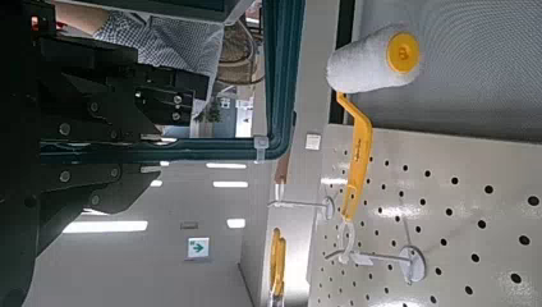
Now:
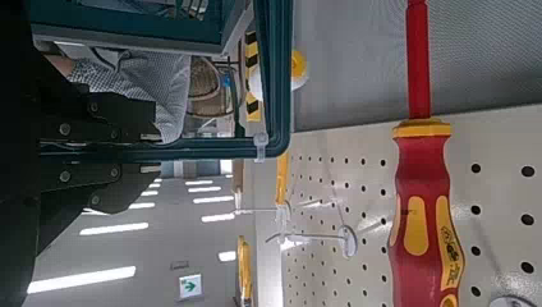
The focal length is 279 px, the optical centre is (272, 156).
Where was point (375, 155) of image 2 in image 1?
[476, 178]
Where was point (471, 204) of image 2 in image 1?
out of view
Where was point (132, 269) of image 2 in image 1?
[144, 223]
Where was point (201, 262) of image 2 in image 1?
[210, 226]
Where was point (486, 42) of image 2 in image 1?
out of view
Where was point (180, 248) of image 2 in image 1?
[191, 210]
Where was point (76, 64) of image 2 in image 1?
[108, 17]
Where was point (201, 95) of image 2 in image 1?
[231, 61]
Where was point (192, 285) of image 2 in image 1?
[200, 247]
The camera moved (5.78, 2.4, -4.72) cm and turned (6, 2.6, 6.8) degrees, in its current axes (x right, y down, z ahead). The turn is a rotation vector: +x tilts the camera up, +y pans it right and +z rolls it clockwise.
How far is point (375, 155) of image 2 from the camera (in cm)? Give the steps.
Same point in image 1: (476, 178)
Lens distortion: small
With the camera's turn undone = (476, 178) rotated by (-6, -2.6, -6.8) degrees = (462, 183)
Shift in x = 462 − 375 = 87 px
Pixels from centre = 462 − 272 = 190 px
Depth = (focal length × move right − pixels from centre × move ahead) ÷ shift = (279 × 5.78 − 190 × (-4.72)) ÷ 87 = (1612.62 − (-896.8)) ÷ 87 = 2509.42 ÷ 87 = 28.8 cm
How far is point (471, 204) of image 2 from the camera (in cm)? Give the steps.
Same point in image 1: out of view, so can't triangulate
Depth by eye ≈ 19.6 cm
